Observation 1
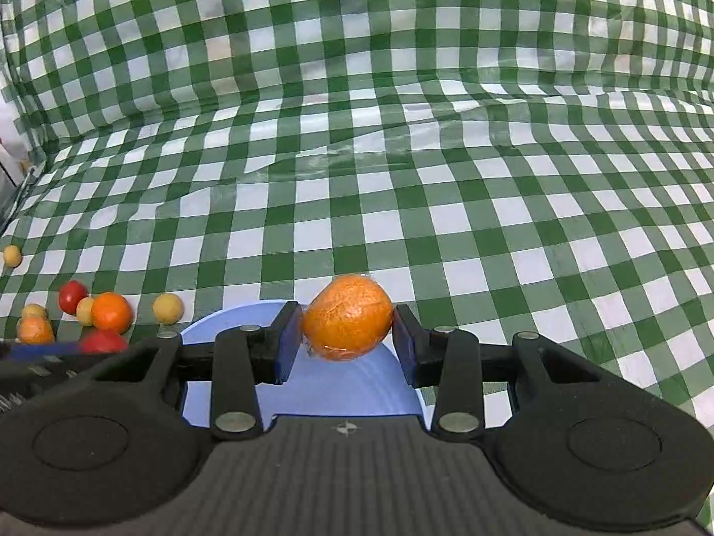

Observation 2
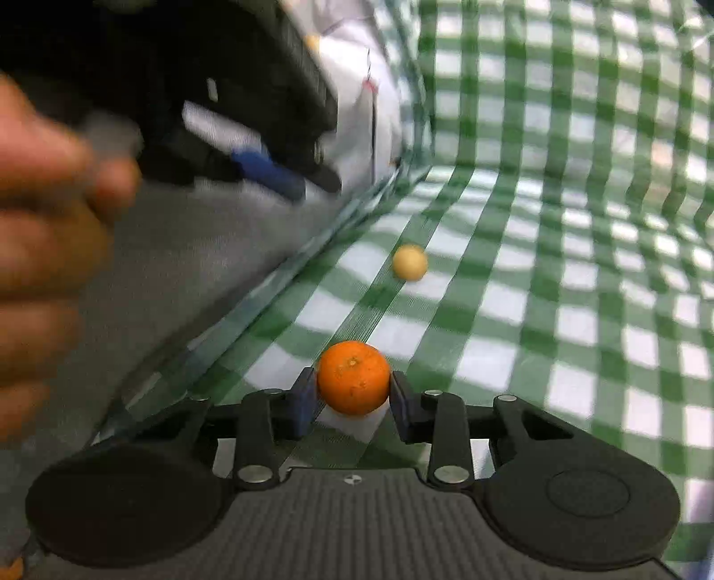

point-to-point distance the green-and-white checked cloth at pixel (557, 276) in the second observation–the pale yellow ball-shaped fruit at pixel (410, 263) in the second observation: 13 centimetres
